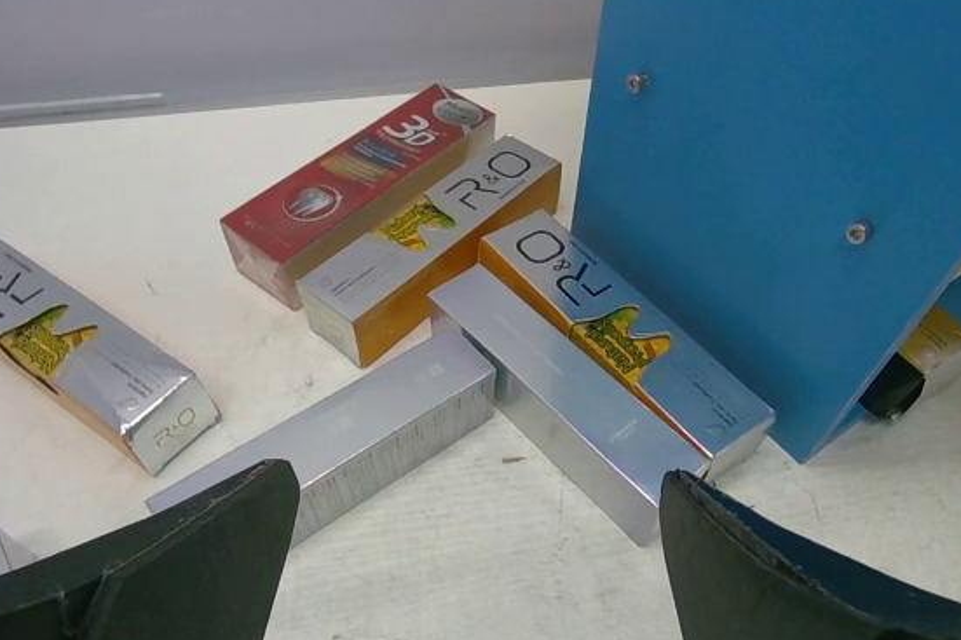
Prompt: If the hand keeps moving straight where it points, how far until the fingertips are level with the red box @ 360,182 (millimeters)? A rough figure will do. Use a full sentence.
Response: The forward offset of the red box @ 360,182 from the gripper's fingertips along the gripper's axis is 297 mm.

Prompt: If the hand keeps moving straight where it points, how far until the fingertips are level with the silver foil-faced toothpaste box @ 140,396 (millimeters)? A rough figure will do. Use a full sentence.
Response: The forward offset of the silver foil-faced toothpaste box @ 140,396 from the gripper's fingertips along the gripper's axis is 127 mm.

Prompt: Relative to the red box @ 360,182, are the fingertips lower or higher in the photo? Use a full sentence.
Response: The fingertips are lower in the photo.

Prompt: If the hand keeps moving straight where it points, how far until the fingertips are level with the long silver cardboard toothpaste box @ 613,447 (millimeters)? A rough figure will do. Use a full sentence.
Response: The forward offset of the long silver cardboard toothpaste box @ 613,447 from the gripper's fingertips along the gripper's axis is 106 mm.

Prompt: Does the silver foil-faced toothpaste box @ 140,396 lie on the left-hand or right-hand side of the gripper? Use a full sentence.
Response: To line up with the silver foil-faced toothpaste box @ 140,396, the gripper must shift left.

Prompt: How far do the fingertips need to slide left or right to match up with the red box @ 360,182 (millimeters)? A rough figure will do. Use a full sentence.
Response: In the left-right direction, the red box @ 360,182 is displaced from the claw by 87 mm left.

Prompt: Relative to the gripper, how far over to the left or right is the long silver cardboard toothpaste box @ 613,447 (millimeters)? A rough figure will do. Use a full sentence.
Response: The TCP must translate sideways to align with the long silver cardboard toothpaste box @ 613,447, by 56 mm right.

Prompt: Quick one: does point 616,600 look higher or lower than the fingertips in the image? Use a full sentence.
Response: Point 616,600 is lower in the image.

